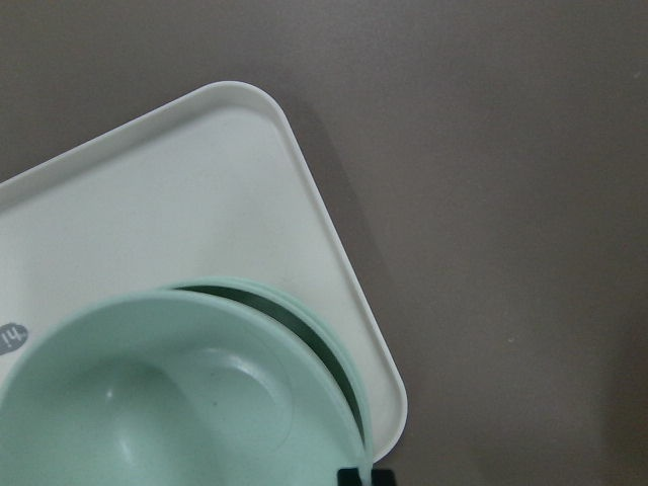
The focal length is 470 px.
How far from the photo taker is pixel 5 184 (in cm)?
26.6

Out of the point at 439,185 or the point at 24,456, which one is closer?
the point at 24,456

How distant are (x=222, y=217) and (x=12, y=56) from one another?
15.8 cm

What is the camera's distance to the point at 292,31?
261 mm

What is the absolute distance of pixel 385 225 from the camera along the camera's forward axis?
0.846 ft

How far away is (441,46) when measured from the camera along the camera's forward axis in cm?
25.5

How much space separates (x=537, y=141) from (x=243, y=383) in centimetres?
19.5

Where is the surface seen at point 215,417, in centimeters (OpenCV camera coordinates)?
(-4.9, 7.9, 20.9)

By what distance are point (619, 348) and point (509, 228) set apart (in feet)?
0.283

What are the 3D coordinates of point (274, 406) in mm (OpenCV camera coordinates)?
(-22, 72, 205)

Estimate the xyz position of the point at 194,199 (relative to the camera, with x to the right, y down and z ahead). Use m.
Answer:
(-0.074, -0.024, 0.265)

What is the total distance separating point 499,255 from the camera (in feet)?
0.831

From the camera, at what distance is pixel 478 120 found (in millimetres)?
254

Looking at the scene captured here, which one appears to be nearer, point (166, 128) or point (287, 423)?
point (287, 423)

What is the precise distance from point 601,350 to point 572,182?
0.091 m

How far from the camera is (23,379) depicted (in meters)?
0.184

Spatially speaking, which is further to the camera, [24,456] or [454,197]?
[454,197]

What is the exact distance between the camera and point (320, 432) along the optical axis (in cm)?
19.6

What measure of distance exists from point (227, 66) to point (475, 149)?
0.477 feet

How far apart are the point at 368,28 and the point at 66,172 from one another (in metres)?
0.189

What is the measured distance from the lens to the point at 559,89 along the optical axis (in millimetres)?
250
